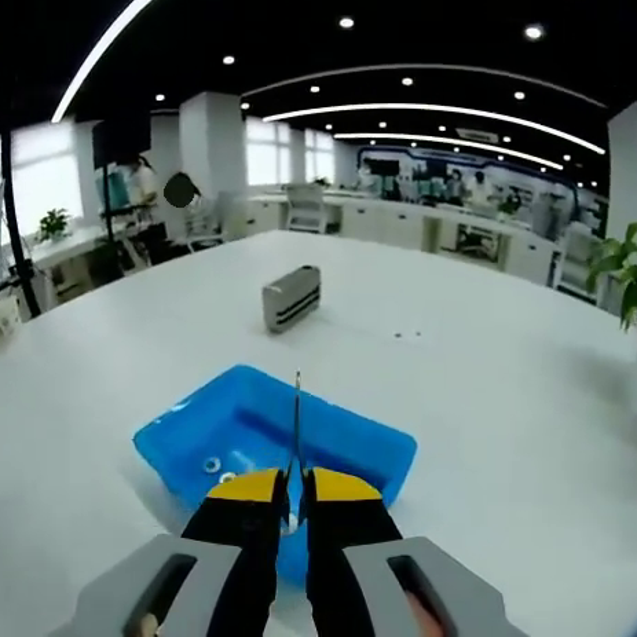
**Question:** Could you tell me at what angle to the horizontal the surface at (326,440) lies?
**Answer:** 80°

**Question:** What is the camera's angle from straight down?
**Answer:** 63°

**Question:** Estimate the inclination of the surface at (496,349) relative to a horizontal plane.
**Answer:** 0°

